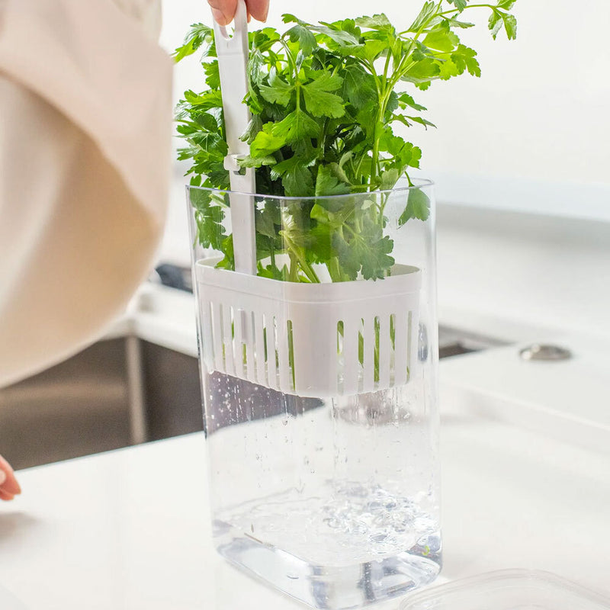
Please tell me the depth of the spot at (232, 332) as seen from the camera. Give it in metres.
about 0.695 m
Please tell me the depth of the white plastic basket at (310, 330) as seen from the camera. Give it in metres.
about 0.652 m
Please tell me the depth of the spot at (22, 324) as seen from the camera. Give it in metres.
about 0.534 m
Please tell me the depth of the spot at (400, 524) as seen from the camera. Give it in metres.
about 0.689 m
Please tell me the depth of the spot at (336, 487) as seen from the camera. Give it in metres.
about 0.680 m
